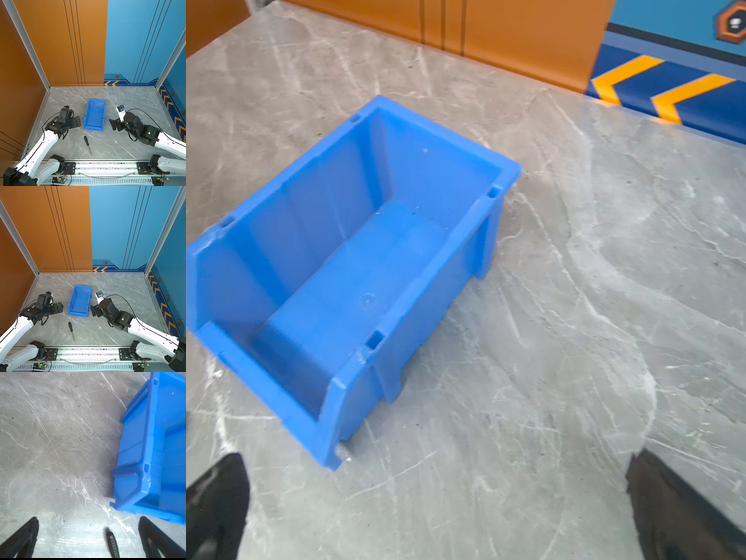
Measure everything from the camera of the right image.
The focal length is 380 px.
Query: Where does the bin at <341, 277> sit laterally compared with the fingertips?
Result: Left: 9.2 cm.
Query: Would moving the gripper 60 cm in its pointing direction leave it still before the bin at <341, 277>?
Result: Nope.
